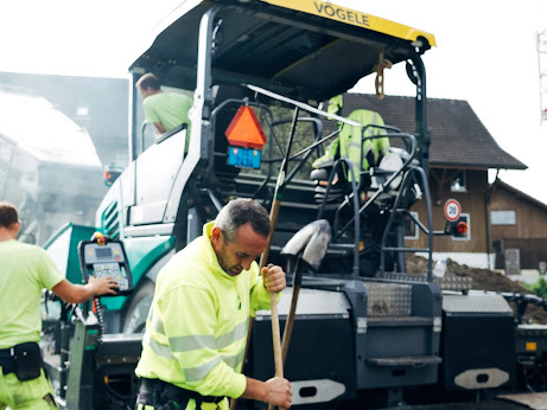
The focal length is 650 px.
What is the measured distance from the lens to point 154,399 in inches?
98.8

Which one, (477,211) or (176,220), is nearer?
(176,220)

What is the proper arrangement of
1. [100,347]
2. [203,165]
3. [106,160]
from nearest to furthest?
[100,347]
[203,165]
[106,160]

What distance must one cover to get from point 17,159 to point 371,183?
288 inches

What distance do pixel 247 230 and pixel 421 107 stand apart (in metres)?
3.19

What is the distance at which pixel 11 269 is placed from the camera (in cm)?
363

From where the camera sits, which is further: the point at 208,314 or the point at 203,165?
the point at 203,165

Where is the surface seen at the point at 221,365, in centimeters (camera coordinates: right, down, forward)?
(-19, 58, 237)

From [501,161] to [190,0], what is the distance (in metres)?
23.2

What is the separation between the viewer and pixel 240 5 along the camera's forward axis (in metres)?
4.31

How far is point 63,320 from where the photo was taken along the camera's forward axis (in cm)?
415

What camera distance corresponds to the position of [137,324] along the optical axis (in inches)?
192

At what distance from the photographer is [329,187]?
4888 millimetres

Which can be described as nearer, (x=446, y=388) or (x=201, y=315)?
(x=201, y=315)

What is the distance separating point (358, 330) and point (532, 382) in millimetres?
2047

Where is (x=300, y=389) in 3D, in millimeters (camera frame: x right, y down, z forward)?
(157, 1060, 3728)

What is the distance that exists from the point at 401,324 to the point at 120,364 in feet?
5.68

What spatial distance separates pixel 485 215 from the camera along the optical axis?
26.2 metres

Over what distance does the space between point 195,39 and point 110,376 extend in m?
2.84

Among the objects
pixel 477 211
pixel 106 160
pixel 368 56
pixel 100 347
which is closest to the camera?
pixel 100 347

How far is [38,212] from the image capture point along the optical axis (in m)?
9.82

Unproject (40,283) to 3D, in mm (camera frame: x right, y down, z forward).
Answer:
(-1320, 448, 3723)

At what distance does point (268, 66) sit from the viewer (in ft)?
19.5
